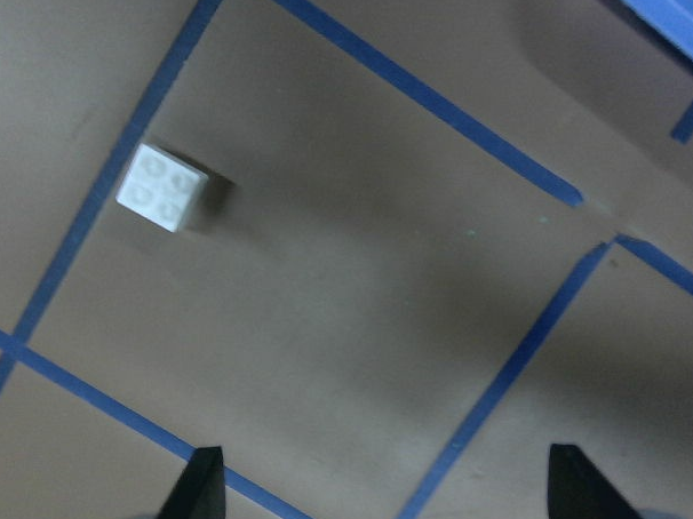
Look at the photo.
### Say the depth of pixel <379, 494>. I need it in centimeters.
30.7 centimeters

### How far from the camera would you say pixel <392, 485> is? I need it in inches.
12.0 inches

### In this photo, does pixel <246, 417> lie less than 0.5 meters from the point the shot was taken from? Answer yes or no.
Yes

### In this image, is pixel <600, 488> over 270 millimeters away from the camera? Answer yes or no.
No

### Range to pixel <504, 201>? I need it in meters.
0.277 meters

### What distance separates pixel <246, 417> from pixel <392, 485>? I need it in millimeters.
93 millimeters

